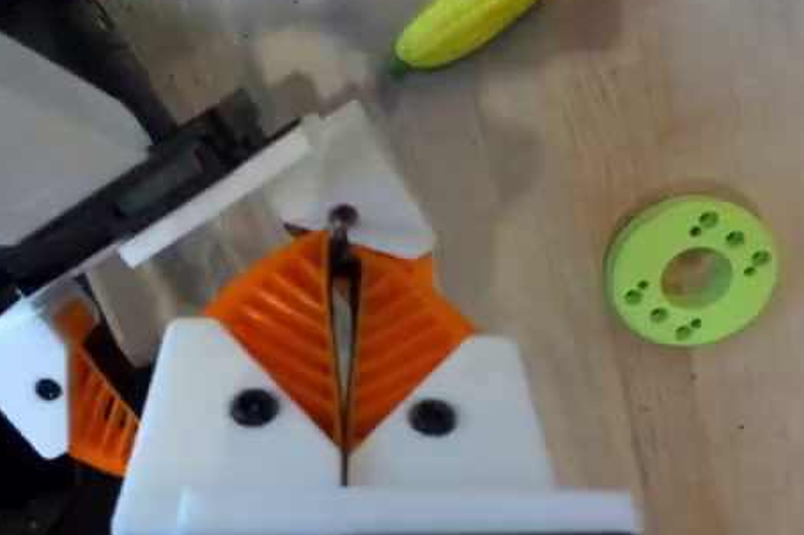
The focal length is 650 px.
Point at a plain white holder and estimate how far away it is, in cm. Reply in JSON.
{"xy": [362, 158], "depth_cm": 20.6}
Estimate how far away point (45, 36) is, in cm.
19.0
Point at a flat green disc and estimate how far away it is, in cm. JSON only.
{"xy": [689, 270], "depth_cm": 38.0}
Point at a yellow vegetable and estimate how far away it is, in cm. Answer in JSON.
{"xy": [471, 11], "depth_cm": 32.0}
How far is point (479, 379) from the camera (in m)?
0.154
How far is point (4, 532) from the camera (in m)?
1.509
